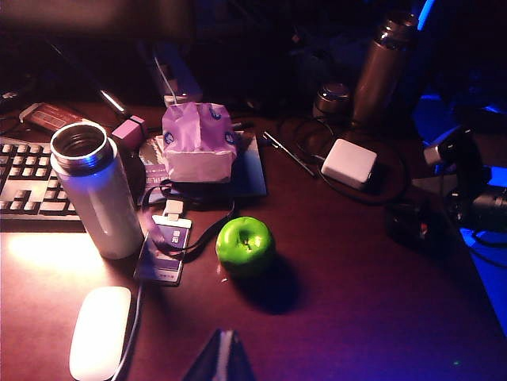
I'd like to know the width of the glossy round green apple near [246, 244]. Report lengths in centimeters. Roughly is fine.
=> Roughly 8 cm
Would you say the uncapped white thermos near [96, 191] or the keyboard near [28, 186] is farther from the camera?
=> The keyboard
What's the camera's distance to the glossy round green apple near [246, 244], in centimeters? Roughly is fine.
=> Roughly 47 cm
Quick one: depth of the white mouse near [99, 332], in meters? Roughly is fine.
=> Roughly 0.44 m
